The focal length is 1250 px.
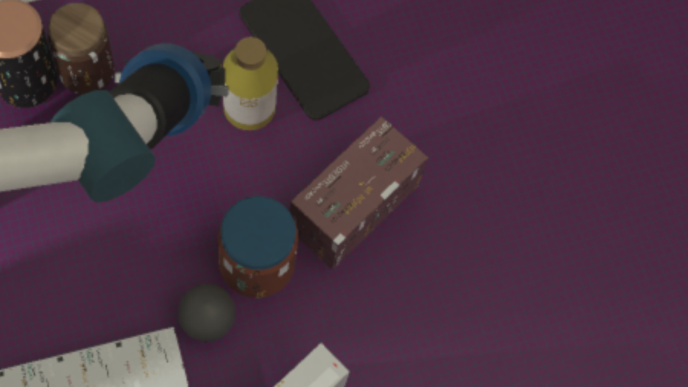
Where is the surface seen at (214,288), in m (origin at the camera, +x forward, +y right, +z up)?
(1.207, -0.125, -0.092)

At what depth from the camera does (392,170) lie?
1.234 metres

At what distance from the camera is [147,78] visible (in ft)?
3.439

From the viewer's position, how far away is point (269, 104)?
1.289 m

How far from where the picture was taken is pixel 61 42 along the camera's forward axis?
1233mm

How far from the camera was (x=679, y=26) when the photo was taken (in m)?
1.410

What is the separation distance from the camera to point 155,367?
3.899ft

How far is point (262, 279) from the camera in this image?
3.918ft

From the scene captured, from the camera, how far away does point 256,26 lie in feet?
4.467

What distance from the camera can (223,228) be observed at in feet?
3.859
